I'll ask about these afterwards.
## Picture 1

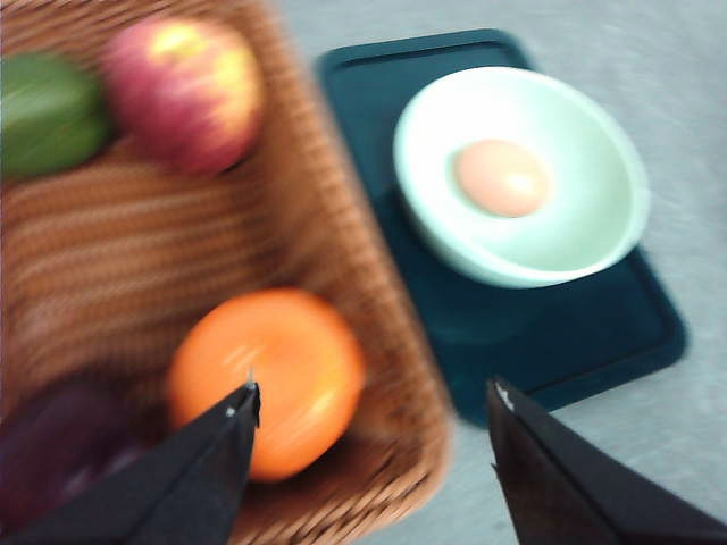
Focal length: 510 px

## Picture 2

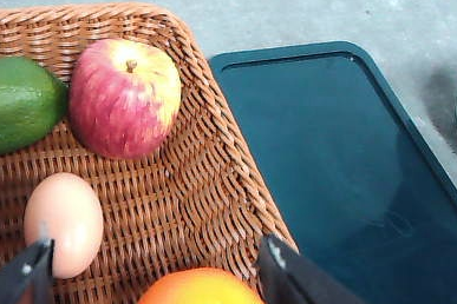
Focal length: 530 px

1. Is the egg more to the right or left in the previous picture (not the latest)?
Right.
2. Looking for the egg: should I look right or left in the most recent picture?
Left.
